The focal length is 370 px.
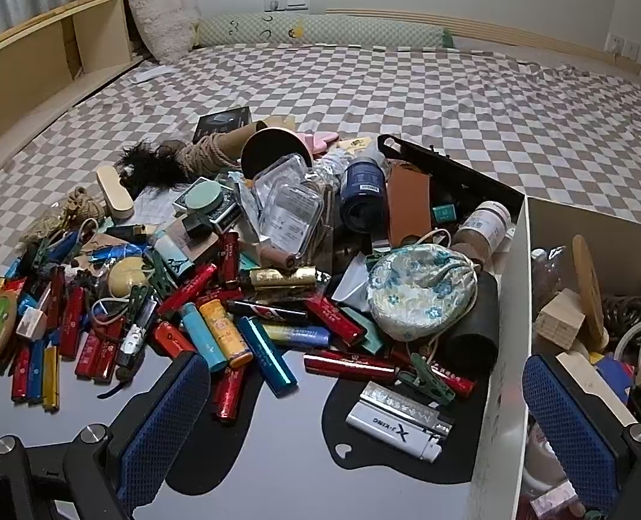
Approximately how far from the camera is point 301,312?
1.127ft

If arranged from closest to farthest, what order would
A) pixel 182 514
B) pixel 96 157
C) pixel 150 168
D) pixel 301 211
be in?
pixel 182 514 → pixel 301 211 → pixel 150 168 → pixel 96 157

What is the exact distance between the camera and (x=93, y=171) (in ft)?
1.988

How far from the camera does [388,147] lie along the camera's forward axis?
439mm

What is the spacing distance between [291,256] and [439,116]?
1.632 feet

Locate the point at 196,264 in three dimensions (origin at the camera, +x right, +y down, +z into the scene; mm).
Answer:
(-139, 6, 397)

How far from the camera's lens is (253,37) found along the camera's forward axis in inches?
43.28

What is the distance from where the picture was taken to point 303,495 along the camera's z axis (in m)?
0.238

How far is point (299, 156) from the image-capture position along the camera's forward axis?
0.423 m

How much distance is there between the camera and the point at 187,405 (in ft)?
0.318

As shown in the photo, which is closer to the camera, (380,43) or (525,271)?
(525,271)

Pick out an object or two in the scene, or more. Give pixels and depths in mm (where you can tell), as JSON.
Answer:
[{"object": "white lighter", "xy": [400, 425], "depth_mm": 266}, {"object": "white box", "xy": [503, 375]}]

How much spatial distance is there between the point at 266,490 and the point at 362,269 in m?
0.234

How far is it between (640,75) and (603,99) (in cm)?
60.0

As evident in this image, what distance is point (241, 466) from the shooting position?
25.6cm

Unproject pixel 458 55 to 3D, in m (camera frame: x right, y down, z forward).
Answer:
(0.417, -0.646, 0.976)

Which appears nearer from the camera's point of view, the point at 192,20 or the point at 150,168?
the point at 150,168

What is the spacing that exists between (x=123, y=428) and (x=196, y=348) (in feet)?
0.898
